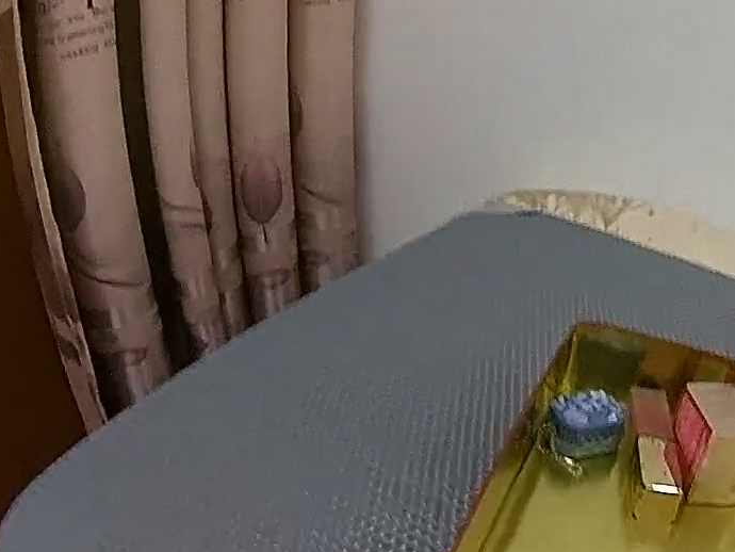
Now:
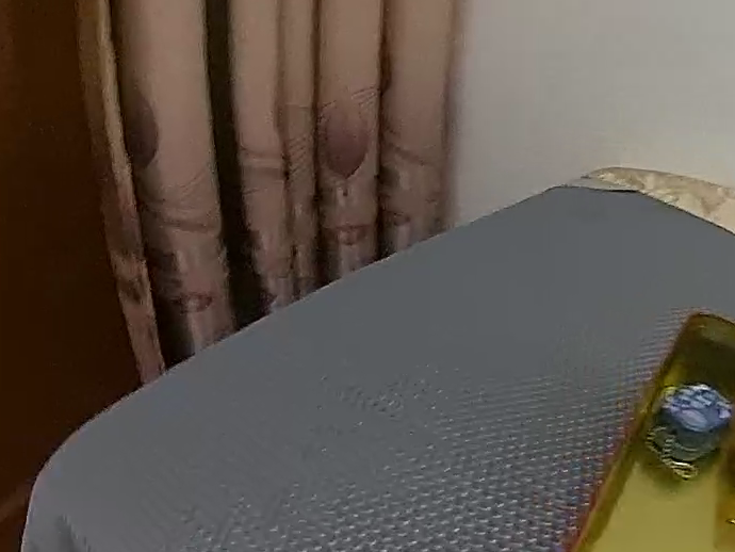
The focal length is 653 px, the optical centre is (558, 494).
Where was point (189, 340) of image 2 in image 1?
[128, 391]
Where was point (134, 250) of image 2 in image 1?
[70, 312]
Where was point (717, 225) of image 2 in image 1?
[615, 235]
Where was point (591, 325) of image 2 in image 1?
[496, 347]
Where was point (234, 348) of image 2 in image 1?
[170, 393]
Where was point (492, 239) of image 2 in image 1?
[401, 273]
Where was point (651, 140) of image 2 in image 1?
[552, 161]
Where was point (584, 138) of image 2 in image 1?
[488, 164]
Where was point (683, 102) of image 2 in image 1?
[579, 122]
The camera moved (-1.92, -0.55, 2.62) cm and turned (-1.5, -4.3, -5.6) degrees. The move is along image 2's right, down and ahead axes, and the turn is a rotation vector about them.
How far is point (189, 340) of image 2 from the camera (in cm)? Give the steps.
Match in image 1: (128, 391)
Lens distortion: too large to triangulate
Depth ≈ 59.6 cm
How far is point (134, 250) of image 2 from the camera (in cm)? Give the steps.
Match in image 1: (70, 312)
Lens distortion: too large to triangulate
Depth ≈ 47.5 cm
